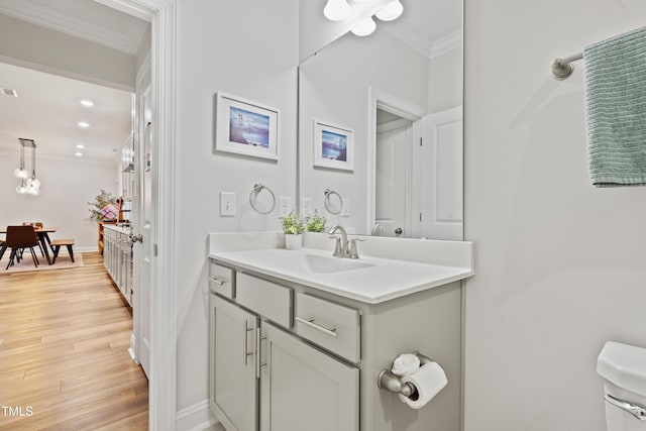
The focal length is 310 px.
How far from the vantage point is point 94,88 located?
12.5 feet

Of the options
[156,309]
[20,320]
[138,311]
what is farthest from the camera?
[20,320]

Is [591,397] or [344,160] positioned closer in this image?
[591,397]

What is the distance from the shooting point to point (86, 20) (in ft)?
6.97

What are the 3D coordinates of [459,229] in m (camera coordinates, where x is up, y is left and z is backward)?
(-0.05, -0.52, -1.17)

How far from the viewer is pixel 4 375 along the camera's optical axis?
2002 millimetres

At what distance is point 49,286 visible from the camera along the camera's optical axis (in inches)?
172

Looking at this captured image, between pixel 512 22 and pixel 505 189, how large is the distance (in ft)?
1.86

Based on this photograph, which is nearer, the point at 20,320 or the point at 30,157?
the point at 20,320

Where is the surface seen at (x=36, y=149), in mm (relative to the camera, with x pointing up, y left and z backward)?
(1591, 6941, -7445)

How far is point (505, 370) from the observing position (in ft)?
3.43

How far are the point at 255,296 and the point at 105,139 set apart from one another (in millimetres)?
6919

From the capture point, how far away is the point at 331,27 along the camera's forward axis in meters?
1.80

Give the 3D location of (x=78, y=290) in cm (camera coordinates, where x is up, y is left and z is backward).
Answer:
(-102, 335, -420)

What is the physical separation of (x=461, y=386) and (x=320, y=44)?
190 centimetres

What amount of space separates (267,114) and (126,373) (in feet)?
6.46

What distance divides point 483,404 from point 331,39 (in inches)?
75.4

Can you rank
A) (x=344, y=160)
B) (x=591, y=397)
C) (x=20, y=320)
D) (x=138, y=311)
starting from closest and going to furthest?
(x=591, y=397) → (x=344, y=160) → (x=138, y=311) → (x=20, y=320)

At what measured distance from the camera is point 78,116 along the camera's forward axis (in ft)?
16.1

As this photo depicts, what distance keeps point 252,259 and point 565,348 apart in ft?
3.77

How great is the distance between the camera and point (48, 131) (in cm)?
582

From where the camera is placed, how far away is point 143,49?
86.9 inches

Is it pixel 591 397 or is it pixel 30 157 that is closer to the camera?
pixel 591 397
